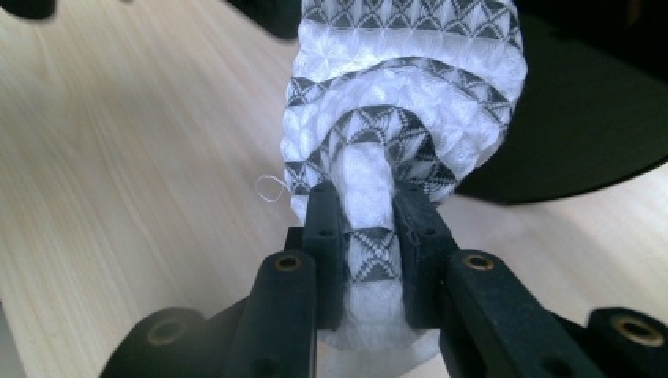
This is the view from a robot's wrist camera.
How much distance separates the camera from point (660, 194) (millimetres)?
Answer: 237 millimetres, roughly.
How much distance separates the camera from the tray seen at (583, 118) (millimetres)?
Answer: 152 millimetres, roughly.
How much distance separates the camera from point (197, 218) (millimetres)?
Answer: 219 millimetres, roughly.
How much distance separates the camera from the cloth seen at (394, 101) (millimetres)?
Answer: 97 millimetres, roughly.
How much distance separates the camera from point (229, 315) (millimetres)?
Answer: 66 millimetres, roughly.
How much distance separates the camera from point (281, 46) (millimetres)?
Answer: 275 millimetres, roughly.
